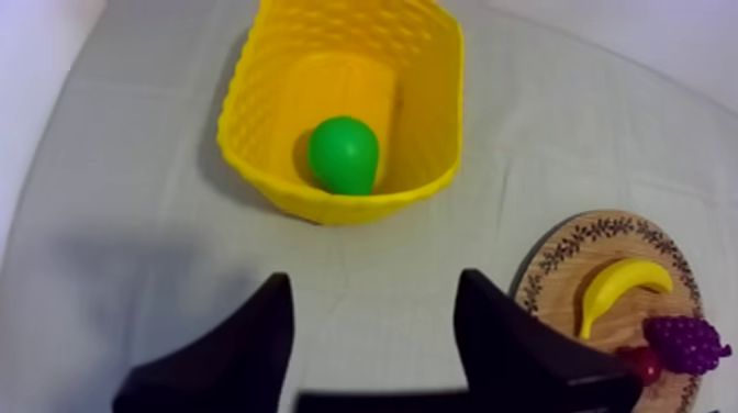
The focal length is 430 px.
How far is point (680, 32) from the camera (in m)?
0.480
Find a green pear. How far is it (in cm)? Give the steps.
Location: (344, 155)
Endpoints: (308, 155), (379, 155)
Apparent size = 379 - 308 = 71 px
Actual size ≈ 6.7 cm
Depth = focal length × actual size / apparent size = 430 × 6.7 / 71 = 40.6 cm
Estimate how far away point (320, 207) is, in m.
0.328
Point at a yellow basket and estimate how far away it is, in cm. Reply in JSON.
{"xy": [252, 103], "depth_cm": 36.2}
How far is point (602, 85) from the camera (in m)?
0.537
